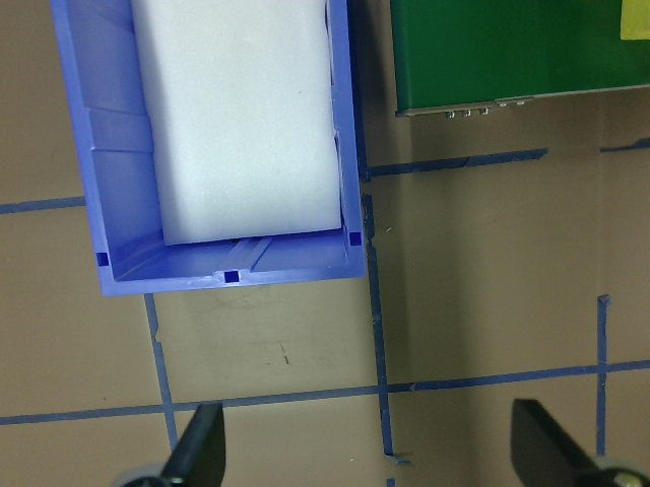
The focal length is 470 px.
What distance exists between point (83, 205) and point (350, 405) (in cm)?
35.6

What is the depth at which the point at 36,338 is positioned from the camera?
1.689 ft

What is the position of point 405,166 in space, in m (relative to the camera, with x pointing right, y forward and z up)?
(0.077, 0.471, 0.078)

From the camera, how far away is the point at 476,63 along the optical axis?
383mm

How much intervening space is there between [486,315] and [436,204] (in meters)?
0.132

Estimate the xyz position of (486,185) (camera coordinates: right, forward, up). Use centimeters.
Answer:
(15.9, 47.3, 5.9)

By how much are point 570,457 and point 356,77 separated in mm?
406

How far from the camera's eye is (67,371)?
0.522m

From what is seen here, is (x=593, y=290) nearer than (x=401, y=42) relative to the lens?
No

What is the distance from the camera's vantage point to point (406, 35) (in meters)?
0.382

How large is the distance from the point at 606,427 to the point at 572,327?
129 millimetres

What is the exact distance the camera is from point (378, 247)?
1.600ft

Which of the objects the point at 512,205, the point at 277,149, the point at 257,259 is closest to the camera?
the point at 257,259

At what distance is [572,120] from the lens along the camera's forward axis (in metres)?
0.459

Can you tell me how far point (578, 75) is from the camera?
38.2cm

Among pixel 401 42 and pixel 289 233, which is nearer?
pixel 401 42

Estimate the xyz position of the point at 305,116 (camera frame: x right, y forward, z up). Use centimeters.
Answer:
(-2.2, 43.1, 11.7)

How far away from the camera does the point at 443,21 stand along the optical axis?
0.378m

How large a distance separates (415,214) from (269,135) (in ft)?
0.546

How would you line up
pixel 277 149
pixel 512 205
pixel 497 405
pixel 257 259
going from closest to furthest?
pixel 257 259
pixel 277 149
pixel 512 205
pixel 497 405

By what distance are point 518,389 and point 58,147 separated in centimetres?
54.7

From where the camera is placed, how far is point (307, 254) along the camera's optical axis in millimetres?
390

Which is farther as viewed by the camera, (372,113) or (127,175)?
(372,113)
